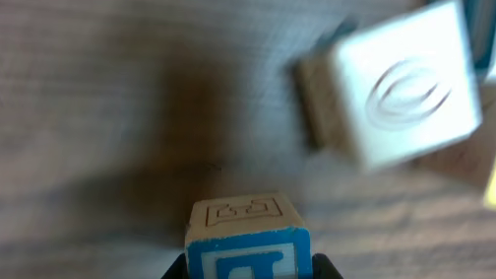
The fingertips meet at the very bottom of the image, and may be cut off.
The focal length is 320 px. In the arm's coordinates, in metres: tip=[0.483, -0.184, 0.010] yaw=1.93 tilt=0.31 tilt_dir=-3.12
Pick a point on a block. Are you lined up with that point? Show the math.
Block: at (248, 237)
Going straight down, the gripper lands at: (244, 272)
Gap right in the picture ≈ -0.001 m
Gap up in the picture ≈ 0.018 m
Picture right, in the arm's axes = (cos(yaw), sin(yaw)) = (cos(1.93), sin(1.93)) = (-0.352, 0.936)
Picture up, in the arm's axes = (-sin(yaw), cos(yaw)) = (-0.936, -0.352)
Move = gap right × picture right + gap up × picture up = -0.001 × (-0.352, 0.936) + 0.018 × (-0.936, -0.352) = (-0.016, -0.007) m
Target = tip + move = (0.483, -0.184) + (-0.016, -0.007) = (0.467, -0.191) m
Distance to move = √((-0.016)² + (-0.007)²) = 0.017 m
Lined up (within 0.02 m)? 0.017 < 0.02, so yes
